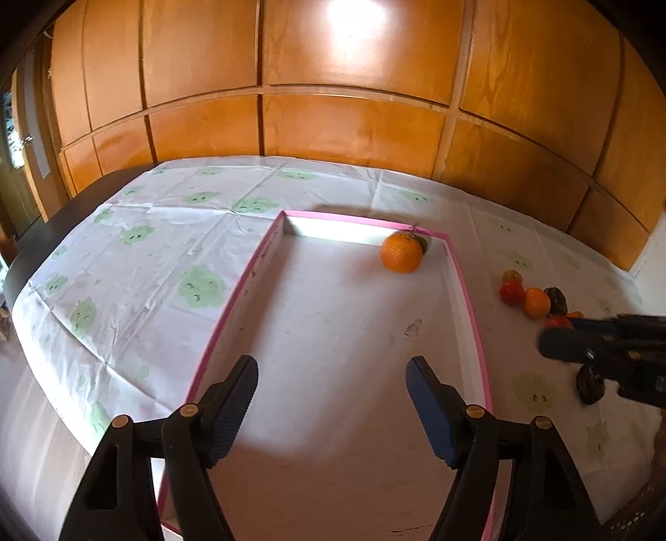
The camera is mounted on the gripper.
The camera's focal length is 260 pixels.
### does pixel (192, 365) exceed 81 millimetres in distance from the camera
Yes

### does pixel (361, 393) exceed 70 millimetres in distance from the camera
Yes

### does pixel (389, 234) exceed 490 millimetres in distance from the camera
No

### does pixel (139, 216) exceed 200 millimetres in distance from the camera
Yes

### does pixel (129, 233) exceed 700 millimetres in distance from the camera
No

### does pixel (333, 301) exceed 100 millimetres in distance from the camera
Yes

### Can you tell how far pixel (472, 413) is from the camera? Roughly is fine.
Pixel (472, 413) lies at roughly 69 millimetres from the camera.

### Find the real distance, not the image one, between pixel (129, 233) and pixel (192, 365). Roughly is fine.
From pixel (129, 233) to pixel (192, 365) it is 275 millimetres.

